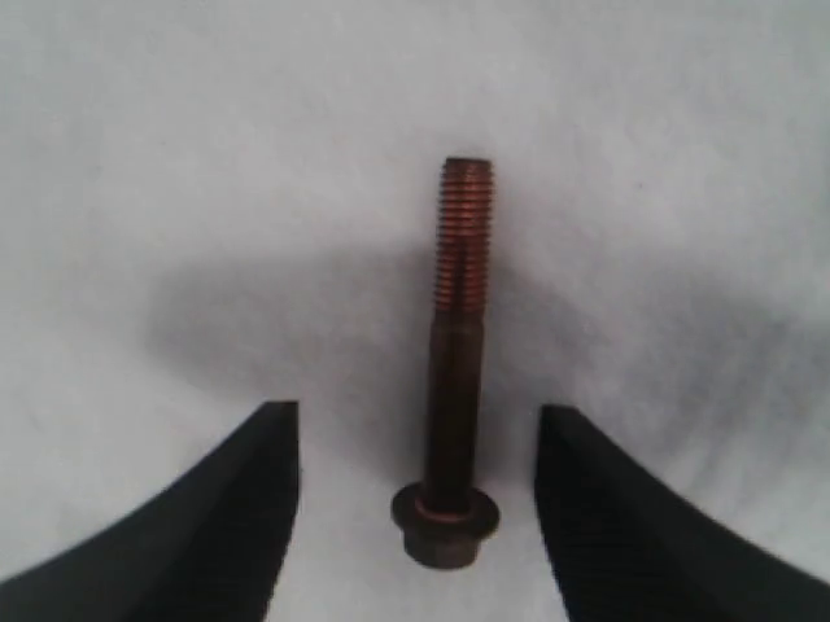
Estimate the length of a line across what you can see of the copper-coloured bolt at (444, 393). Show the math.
Physical span ≈ 7.0 cm
Endpoints: (444, 163), (444, 568)
Apparent span = 568 - 163 = 405 px
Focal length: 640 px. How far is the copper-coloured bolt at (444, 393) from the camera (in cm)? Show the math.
Distance from the camera = focal length × physical span / apparent span = 640 × 7.0 / 405 = 11.1 cm
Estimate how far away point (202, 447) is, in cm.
13.9
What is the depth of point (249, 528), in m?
0.084
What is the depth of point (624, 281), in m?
0.110
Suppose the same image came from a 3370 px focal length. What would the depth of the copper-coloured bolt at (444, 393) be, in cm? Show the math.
Distance from the camera = focal length × physical span / apparent span = 3370 × 7.0 / 405 = 58.2 cm
